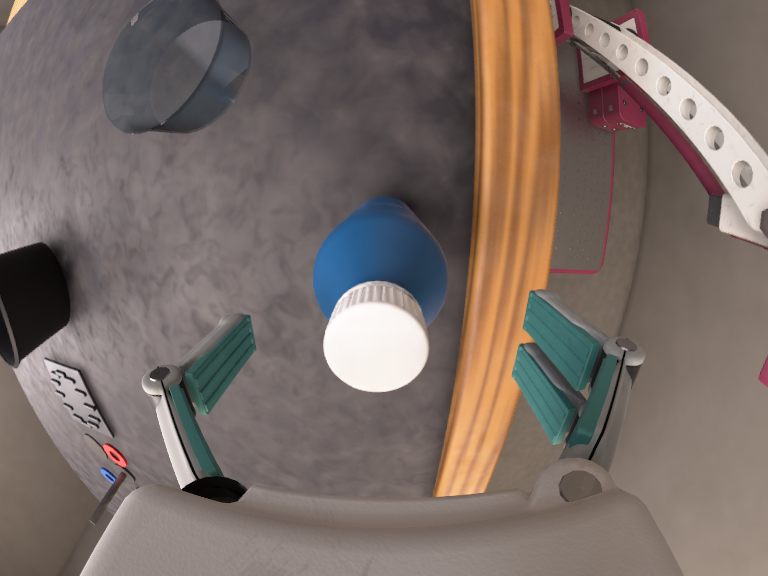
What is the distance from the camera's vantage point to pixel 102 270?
1.003 feet

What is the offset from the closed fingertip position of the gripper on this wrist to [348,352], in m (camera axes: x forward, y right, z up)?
(-0.045, -0.011, 0.003)

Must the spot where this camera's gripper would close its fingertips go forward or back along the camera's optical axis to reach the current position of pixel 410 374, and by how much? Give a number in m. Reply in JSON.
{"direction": "back", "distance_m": 0.043}

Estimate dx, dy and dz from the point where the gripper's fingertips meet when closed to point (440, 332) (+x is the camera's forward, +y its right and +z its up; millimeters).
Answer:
(199, 60, -28)

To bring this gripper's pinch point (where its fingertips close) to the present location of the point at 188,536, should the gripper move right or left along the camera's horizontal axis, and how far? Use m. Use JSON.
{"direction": "left", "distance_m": 0.026}

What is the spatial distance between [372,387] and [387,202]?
0.137m

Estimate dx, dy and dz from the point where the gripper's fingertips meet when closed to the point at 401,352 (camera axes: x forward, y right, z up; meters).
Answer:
(-0.046, 0.003, 0.003)

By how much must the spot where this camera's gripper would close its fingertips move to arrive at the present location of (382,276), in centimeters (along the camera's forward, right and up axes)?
(-2.3, -0.2, 2.5)

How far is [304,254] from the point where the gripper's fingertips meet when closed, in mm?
197

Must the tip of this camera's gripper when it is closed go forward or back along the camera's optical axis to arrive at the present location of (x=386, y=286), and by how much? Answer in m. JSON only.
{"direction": "back", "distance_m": 0.039}

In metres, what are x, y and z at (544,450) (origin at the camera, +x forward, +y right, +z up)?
(1.508, 0.982, -0.995)

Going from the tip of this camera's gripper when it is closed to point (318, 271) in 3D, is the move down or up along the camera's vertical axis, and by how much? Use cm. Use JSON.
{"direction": "up", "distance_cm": 2.8}

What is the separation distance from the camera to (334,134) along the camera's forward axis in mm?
259

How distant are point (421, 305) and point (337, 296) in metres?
0.032

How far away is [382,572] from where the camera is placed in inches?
0.91

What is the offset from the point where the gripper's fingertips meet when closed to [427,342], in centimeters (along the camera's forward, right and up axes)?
(-4.6, 1.1, 0.6)

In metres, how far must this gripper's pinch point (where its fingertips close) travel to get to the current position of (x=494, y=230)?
0.173

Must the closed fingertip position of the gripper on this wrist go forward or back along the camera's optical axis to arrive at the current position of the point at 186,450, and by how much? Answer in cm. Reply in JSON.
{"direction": "back", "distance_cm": 7.5}

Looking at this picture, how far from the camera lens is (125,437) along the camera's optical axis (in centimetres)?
43.1
